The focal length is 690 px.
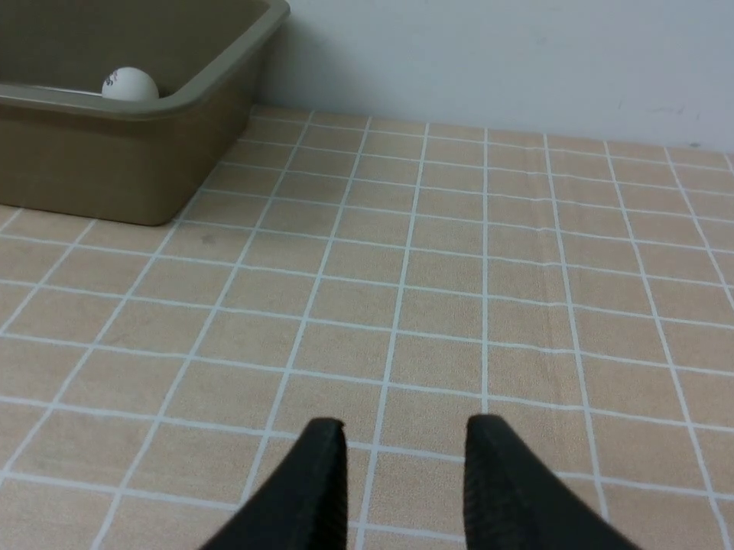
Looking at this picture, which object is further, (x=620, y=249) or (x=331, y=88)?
(x=331, y=88)

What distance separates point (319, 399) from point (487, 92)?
34.0 cm

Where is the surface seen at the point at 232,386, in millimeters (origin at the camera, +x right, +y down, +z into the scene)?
(-62, 52, 323)

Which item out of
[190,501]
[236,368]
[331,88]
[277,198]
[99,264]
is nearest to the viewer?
[190,501]

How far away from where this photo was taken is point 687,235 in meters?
0.455

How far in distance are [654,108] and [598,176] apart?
0.289ft

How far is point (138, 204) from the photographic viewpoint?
1.353ft

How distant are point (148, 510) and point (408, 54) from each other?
0.407m

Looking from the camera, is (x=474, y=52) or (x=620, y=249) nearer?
(x=620, y=249)

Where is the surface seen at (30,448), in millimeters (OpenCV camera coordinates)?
(-138, 72, 289)

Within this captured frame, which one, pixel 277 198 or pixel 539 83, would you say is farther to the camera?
pixel 539 83

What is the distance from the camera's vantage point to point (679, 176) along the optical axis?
525 millimetres

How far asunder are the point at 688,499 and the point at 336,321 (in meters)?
0.184

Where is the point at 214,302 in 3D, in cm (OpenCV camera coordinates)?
(-8.2, 1.5, 37.3)

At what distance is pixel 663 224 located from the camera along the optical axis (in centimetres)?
46.7

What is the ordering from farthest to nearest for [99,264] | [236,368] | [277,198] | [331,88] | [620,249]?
[331,88] > [277,198] > [620,249] > [99,264] > [236,368]

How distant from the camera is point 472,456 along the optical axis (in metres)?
0.105

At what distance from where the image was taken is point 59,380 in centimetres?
32.1

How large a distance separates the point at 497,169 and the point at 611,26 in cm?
13.5

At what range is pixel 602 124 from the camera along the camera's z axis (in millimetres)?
566

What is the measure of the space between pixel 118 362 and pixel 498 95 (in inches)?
14.62

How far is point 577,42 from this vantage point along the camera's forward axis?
52.9 cm

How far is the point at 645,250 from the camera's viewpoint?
0.438m
